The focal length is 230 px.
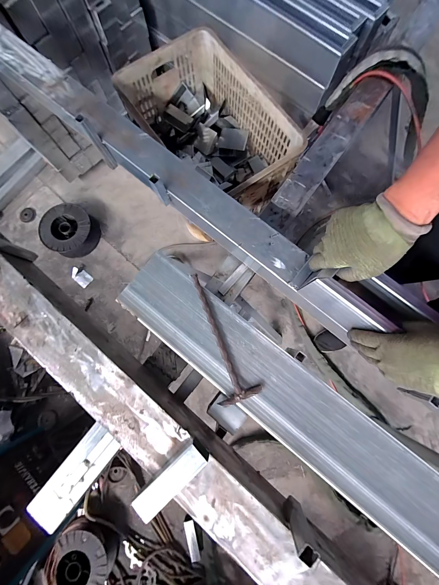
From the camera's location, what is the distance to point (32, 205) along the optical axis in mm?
1278

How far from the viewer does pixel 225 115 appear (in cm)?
84.5

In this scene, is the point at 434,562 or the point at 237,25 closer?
the point at 434,562

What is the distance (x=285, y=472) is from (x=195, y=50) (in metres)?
1.691

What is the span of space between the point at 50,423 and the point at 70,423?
0.087 meters

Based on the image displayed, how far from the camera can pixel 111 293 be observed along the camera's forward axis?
1218 millimetres

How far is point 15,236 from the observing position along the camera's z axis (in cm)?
125.1

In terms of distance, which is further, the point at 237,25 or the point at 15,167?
the point at 15,167

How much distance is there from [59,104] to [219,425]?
820 millimetres

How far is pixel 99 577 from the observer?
0.903 m

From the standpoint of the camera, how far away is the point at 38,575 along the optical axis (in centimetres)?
96.2

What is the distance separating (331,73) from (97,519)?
186.8 centimetres

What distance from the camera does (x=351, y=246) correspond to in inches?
12.58

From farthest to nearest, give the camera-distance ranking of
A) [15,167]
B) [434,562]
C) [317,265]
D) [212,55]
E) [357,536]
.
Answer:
[15,167] > [357,536] > [212,55] > [434,562] > [317,265]

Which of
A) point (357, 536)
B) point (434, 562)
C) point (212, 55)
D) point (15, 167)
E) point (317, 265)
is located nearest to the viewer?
point (317, 265)

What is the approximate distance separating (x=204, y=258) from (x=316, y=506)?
1.265 meters

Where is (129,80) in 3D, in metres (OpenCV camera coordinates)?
(-0.273, -0.641, 0.701)

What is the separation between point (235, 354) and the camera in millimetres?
486

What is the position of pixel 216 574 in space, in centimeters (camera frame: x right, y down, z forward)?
(-1.2, 116.9, 96.0)

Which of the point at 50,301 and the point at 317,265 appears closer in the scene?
the point at 317,265

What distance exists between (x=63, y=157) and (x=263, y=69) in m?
0.979

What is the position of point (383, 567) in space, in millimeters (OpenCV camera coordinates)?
(695, 1166, 979)

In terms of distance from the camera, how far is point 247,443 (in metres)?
1.060
